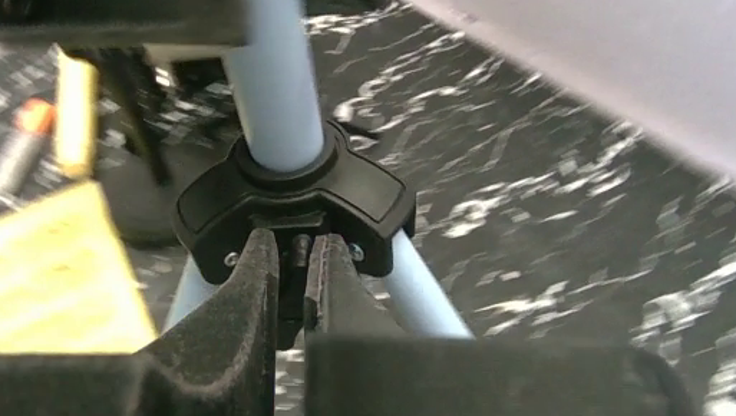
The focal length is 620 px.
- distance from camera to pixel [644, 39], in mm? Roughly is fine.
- 534 mm.
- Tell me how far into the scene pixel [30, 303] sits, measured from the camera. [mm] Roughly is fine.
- 484 mm.
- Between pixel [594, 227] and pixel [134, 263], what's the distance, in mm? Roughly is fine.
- 370 mm.
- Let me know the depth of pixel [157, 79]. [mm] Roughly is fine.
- 633 mm.
